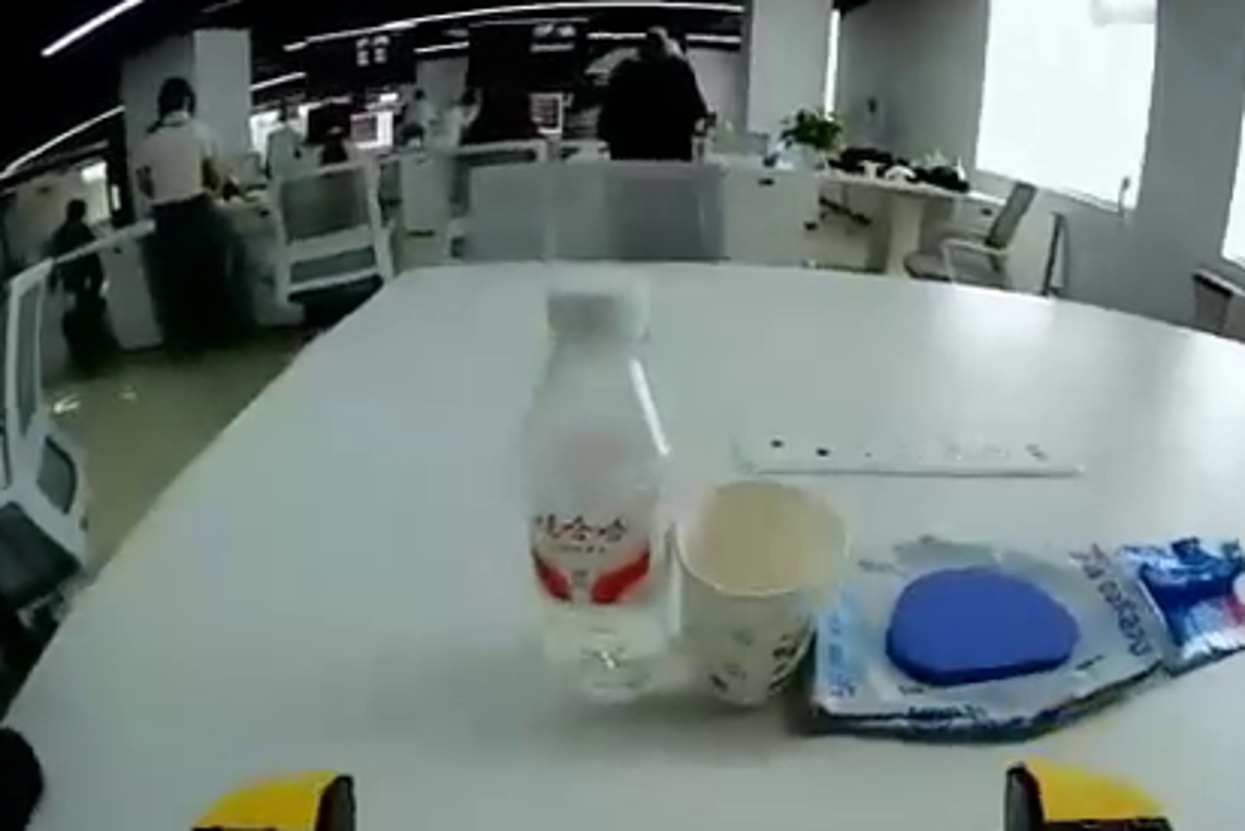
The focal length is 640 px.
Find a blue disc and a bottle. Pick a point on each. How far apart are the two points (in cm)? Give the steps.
Blue disc: at (980, 624), depth ≈ 29.3 cm
Bottle: at (590, 442), depth ≈ 19.8 cm
Difference in the image plane ≈ 19.7 cm
Depth difference = 29.3 − 19.8 = 9.5 cm
Straight-line distance = √(difference in the image plane² + depth difference²) = √(19.7² + 9.5²) = 21.9 cm
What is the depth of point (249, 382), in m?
2.385
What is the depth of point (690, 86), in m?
2.177
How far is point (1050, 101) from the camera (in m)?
2.822
